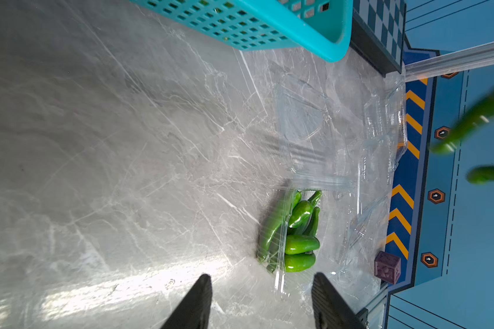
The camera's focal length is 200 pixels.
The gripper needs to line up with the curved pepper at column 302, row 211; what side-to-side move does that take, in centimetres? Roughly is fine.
right 5 centimetres

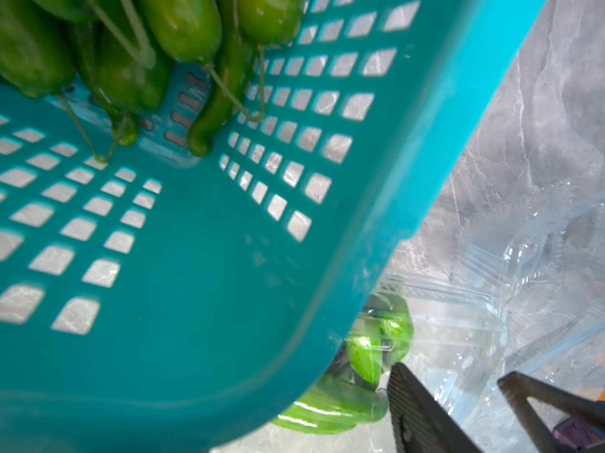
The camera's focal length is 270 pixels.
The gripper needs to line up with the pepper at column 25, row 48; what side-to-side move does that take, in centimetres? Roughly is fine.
left 9 centimetres

